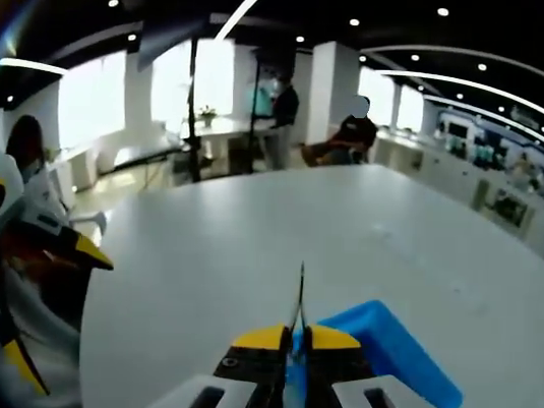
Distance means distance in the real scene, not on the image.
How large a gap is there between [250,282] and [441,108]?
6.029m

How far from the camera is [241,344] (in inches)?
3.05

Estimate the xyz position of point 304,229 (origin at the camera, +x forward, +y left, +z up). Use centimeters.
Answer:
(45.5, -6.9, -5.4)

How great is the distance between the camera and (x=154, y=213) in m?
0.508

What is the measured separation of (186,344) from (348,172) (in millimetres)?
824

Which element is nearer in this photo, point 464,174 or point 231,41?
point 464,174

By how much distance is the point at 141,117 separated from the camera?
279.9 cm

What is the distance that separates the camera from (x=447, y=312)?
0.744 feet

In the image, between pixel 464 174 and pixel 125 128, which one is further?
pixel 125 128

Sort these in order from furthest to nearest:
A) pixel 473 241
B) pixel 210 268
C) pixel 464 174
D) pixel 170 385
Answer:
1. pixel 464 174
2. pixel 473 241
3. pixel 210 268
4. pixel 170 385

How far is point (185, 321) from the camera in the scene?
0.797 ft

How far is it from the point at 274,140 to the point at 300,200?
1.658m

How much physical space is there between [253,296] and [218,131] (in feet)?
6.207

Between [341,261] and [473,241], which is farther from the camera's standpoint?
[473,241]

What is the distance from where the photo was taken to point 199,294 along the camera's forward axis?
288mm

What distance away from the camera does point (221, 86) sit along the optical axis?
312.3 centimetres

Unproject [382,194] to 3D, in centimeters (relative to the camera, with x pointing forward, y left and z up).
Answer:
(64.8, -36.5, 3.5)

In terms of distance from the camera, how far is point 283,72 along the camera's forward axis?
1529mm

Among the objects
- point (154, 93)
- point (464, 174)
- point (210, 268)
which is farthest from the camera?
point (154, 93)

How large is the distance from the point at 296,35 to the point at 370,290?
4.354m

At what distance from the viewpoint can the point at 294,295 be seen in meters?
0.292

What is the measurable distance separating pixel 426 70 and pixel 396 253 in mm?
5178

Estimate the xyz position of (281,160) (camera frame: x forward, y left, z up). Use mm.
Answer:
(2216, -90, 456)
